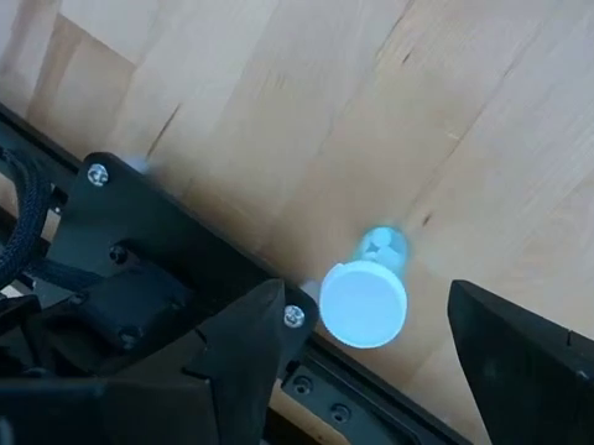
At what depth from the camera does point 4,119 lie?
216 millimetres

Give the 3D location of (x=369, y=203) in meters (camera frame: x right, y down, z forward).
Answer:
(0.032, -0.008, 0.172)

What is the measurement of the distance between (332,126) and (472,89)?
0.187 ft

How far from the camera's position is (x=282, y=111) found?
0.175 metres

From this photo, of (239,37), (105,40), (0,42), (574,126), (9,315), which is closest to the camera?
(9,315)

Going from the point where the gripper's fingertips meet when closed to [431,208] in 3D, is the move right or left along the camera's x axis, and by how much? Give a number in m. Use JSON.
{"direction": "right", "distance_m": 0.037}

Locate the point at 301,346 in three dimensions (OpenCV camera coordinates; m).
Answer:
(0.002, 0.057, 0.182)

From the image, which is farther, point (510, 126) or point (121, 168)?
point (121, 168)

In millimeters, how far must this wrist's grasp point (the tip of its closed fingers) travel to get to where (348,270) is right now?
15

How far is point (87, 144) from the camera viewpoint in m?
0.212

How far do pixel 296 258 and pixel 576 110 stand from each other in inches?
5.06

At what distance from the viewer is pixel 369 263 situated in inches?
4.78

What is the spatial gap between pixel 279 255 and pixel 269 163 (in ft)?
0.142

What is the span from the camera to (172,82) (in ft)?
0.618

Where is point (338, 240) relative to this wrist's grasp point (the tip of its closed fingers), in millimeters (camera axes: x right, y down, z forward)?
(0, -12, 73)

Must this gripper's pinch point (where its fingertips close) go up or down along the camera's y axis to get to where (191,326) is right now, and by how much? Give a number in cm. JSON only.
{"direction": "down", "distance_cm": 2.2}

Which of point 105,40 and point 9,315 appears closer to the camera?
point 9,315

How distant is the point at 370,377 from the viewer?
0.612 ft

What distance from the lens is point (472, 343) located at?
85mm

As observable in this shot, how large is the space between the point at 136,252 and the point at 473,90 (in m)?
0.156

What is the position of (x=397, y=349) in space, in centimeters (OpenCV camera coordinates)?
(4.8, 6.0, 18.5)

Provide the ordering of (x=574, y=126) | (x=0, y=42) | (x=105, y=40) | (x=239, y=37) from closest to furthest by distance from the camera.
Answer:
(x=574, y=126)
(x=239, y=37)
(x=105, y=40)
(x=0, y=42)

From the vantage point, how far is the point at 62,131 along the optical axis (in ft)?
0.706

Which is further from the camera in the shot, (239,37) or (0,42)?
(0,42)

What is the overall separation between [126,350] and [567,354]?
126 mm

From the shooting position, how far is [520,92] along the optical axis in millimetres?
143

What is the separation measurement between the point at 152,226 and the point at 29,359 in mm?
82
